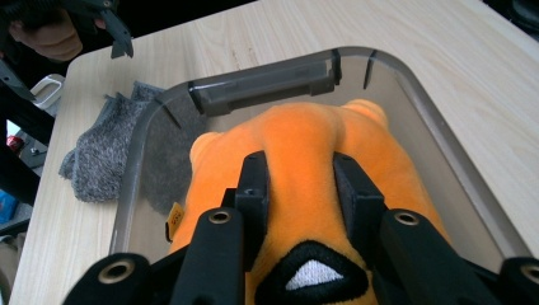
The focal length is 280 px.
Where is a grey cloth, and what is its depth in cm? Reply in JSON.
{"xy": [92, 167], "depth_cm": 27.8}
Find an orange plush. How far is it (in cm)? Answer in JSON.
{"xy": [300, 131], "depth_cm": 10.2}
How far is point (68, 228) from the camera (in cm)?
28.4
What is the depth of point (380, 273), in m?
0.069
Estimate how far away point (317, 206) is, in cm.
8.3
